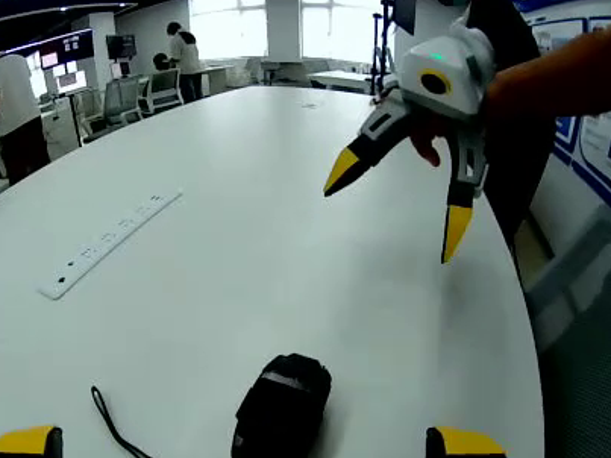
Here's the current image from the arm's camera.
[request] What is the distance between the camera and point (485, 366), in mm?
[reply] 278 millimetres
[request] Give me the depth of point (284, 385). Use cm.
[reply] 16.5 centimetres
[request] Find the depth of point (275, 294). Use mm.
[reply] 345 millimetres
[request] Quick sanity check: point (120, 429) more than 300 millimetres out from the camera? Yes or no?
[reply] No
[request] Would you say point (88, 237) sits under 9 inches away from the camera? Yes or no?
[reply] No
